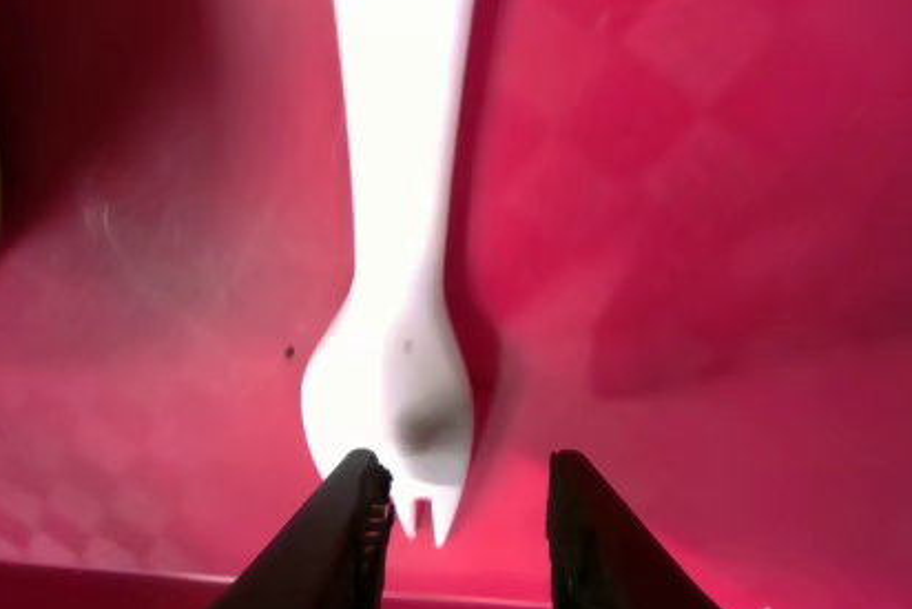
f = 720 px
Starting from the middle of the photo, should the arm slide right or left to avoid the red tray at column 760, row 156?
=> left
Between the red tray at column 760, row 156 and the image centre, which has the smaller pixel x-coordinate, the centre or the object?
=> the centre
